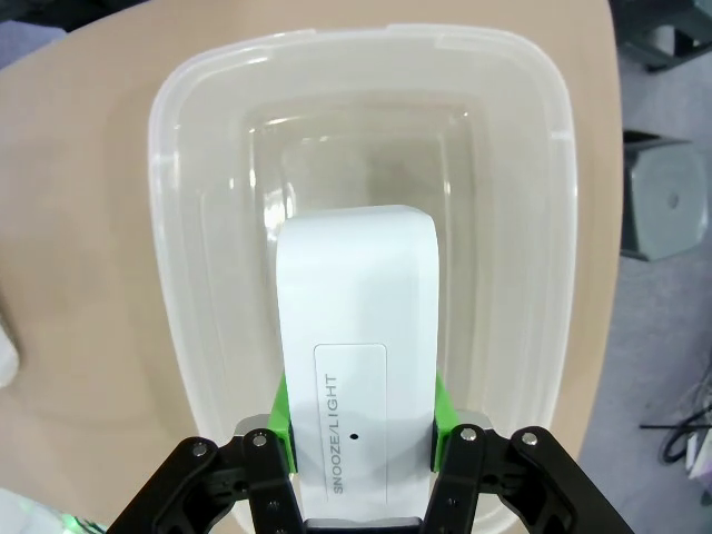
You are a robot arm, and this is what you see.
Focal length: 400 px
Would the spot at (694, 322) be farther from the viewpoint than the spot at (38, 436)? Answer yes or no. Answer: Yes
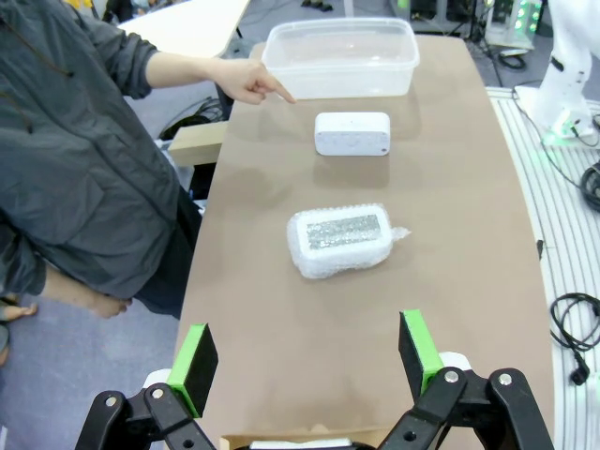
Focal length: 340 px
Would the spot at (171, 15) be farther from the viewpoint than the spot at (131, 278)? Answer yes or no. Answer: Yes
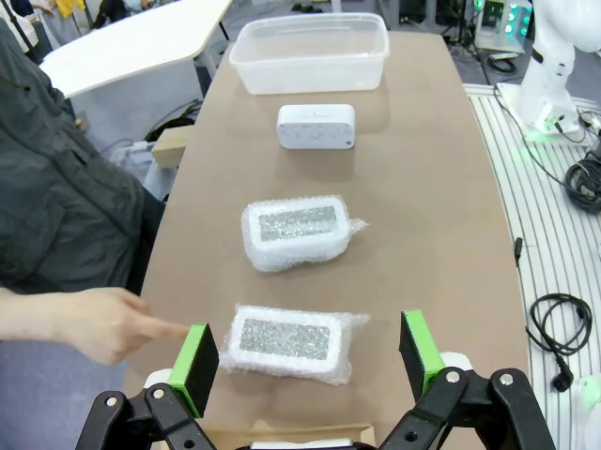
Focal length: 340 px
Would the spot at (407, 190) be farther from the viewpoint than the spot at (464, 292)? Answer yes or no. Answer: Yes
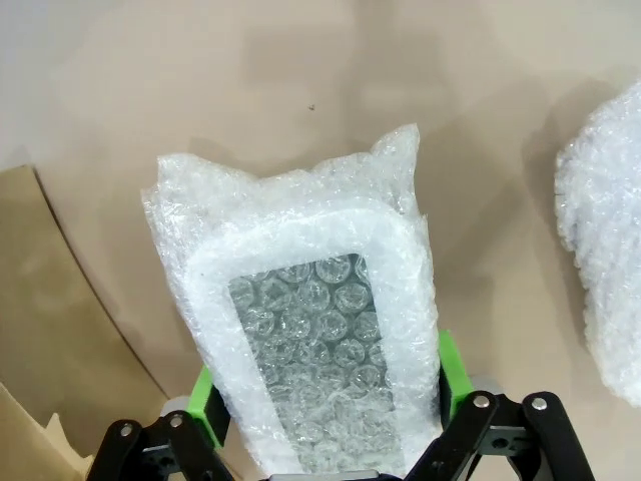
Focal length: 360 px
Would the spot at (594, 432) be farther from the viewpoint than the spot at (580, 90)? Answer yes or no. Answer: Yes
